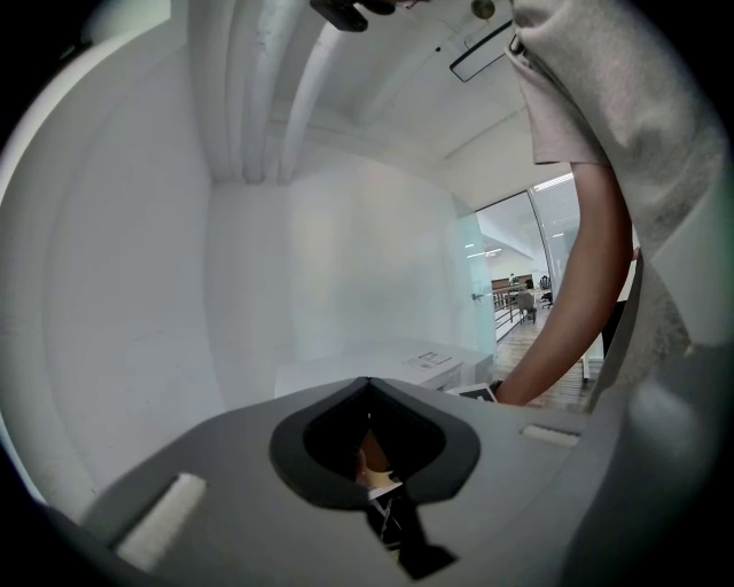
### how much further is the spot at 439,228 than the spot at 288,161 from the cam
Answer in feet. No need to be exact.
around 3 ft

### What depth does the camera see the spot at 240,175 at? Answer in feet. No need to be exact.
around 3 ft

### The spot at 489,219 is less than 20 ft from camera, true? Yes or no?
yes

